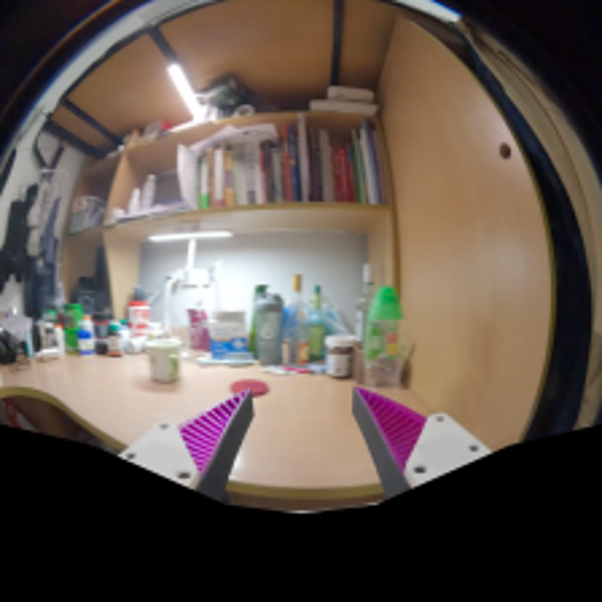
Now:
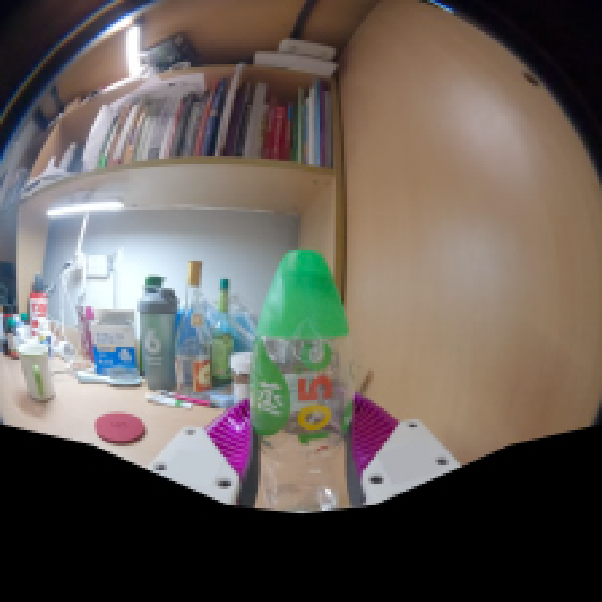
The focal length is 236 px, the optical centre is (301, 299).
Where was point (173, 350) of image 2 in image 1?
[281, 337]
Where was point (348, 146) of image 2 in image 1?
[396, 184]
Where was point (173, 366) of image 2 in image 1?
[280, 348]
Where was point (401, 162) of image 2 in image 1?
[428, 210]
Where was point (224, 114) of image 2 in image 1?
[302, 163]
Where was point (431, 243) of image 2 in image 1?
[442, 267]
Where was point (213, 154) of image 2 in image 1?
[302, 199]
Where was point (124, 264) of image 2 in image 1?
[224, 275]
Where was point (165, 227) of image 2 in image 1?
[257, 243]
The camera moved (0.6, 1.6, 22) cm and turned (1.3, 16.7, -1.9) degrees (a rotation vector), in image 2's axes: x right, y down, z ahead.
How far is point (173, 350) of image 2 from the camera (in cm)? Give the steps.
In image 1: (281, 337)
Lens distortion: too large to triangulate
Depth ≈ 42.7 cm
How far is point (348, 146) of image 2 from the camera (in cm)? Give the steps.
In image 1: (396, 184)
Lens distortion: too large to triangulate
Depth ≈ 40.7 cm
